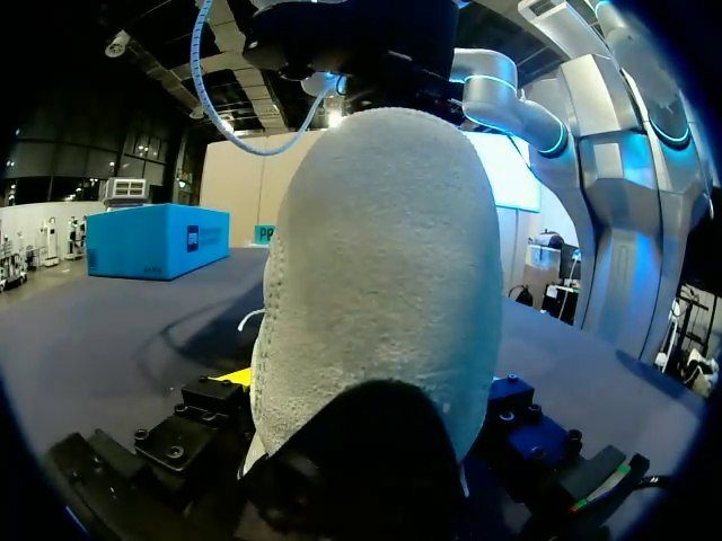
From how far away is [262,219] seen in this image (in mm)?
2265

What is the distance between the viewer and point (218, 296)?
0.295m

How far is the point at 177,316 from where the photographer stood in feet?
0.690

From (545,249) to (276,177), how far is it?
3114mm

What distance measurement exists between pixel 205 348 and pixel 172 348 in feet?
0.107

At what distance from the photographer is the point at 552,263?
6.846ft

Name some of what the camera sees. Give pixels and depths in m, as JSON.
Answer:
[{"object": "shoe", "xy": [384, 293], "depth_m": 0.046}]

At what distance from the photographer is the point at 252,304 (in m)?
0.283

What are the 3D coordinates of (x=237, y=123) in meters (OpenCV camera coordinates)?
(-3.137, -3.935, 4.626)

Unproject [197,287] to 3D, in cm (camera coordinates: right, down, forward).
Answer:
(-25.9, 1.9, 32.0)

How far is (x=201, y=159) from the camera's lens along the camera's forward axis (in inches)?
175.67

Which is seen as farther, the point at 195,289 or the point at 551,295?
the point at 551,295

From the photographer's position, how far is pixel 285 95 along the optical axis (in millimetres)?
4066

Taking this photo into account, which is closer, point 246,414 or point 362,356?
point 362,356

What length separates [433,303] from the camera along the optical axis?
0.045 m

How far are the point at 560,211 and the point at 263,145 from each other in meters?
3.522

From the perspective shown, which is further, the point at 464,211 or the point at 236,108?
the point at 236,108

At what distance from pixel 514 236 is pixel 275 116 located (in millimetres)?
5474
